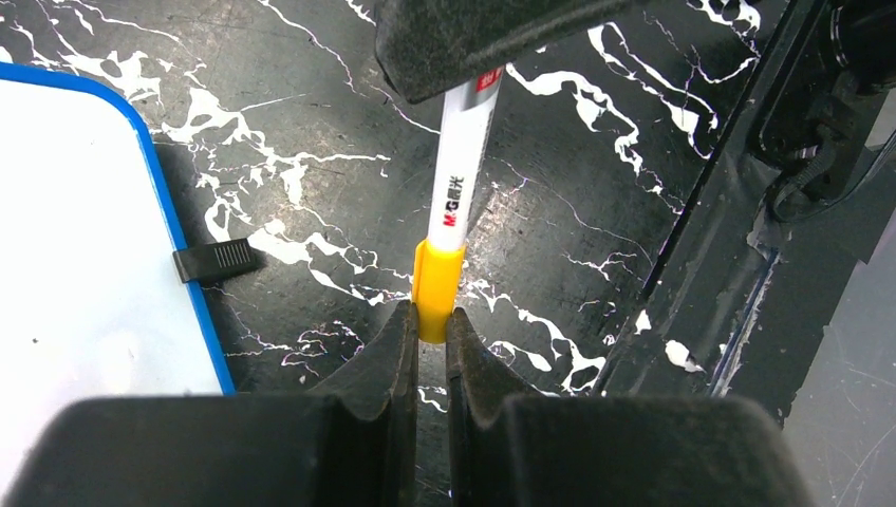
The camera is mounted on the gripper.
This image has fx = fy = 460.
[INFO] gripper opening for the yellow cap: 1.3 centimetres.
[INFO] 3D distance between the marker at (471, 99) and the black clip at (209, 263): 13.9 centimetres.
[INFO] nearer of the marker and the whiteboard: The marker.
[INFO] the yellow cap depth estimate: 12.6 centimetres.
[INFO] measured distance the yellow cap at (436, 263) to the whiteboard at (107, 335): 11.7 centimetres.
[INFO] the black clip camera depth: 18.1 centimetres.
